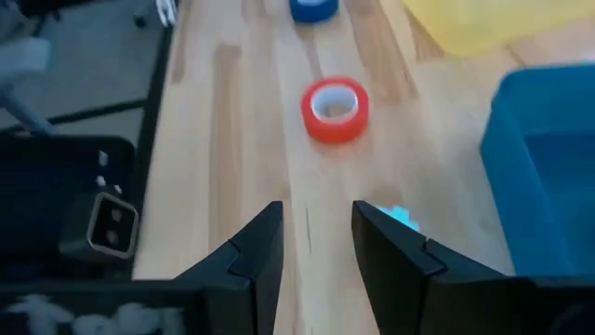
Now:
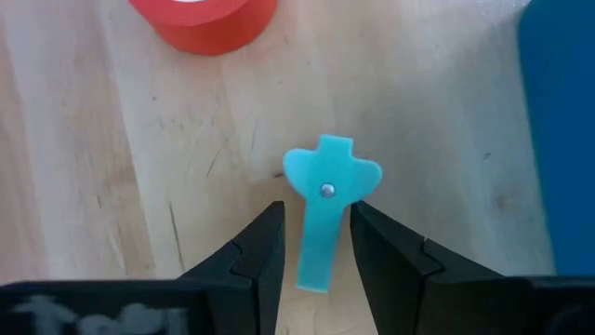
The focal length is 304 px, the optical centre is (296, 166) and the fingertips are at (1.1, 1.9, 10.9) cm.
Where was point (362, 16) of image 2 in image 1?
[407, 134]
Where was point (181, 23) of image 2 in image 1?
[319, 128]
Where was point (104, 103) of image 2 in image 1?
[281, 162]
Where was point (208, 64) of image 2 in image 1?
[332, 150]
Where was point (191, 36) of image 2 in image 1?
[324, 134]
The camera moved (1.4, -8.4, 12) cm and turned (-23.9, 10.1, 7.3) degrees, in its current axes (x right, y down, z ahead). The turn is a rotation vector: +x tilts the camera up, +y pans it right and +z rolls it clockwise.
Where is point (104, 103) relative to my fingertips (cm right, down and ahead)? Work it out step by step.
Same point in image 1: (281, 162)
Lens distortion: small
With the camera's turn undone = (281, 162) rotated by (23.9, -10.1, -7.3) degrees = (212, 31)
Parallax in x = 212 - 104 = 108 px
Pixels from centre = 212 - 296 = -84 px
Depth = (focal length × move right - pixels from centre × move ahead) / parallax = (304 × 1.4 - (-84) × 12) / 108 = (425.6 - (-1008)) / 108 = 1433.6 / 108 = 13.3 cm
Right of the camera = (x - centre x) × depth / focal length = (104 - 296) × 13.3 / 304 = -8.4 cm
Down from the camera = (y - centre y) × depth / focal length = (103 - 166) × 13.3 / 304 = -2.8 cm
From the fingertips = (right, down, depth) - fingertips = (-8.4, -2.8, 13.3) - (1.1, 1.9, 10.9) = (-9.5, -4.7, 2.4) cm
Between the fingers? no
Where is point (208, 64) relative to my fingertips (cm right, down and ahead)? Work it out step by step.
Same point in image 1: (332, 150)
Lens distortion: small
With the camera's turn undone = (332, 150) rotated by (23.9, -10.1, -7.3) degrees = (267, 11)
Parallax in x = 267 - 208 = 59 px
Pixels from centre = 267 - 296 = -29 px
Depth = (focal length × move right - pixels from centre × move ahead) / parallax = (304 × 1.4 - (-29) × 12) / 59 = (425.6 - (-348)) / 59 = 773.6 / 59 = 13.1 cm
Right of the camera = (x - centre x) × depth / focal length = (208 - 296) × 13.1 / 304 = -3.8 cm
Down from the camera = (y - centre y) × depth / focal length = (64 - 166) × 13.1 / 304 = -4.4 cm
From the fingertips = (right, down, depth) - fingertips = (-3.8, -4.4, 13.1) - (1.1, 1.9, 10.9) = (-4.9, -6.3, 2.2) cm
Between the fingers? no
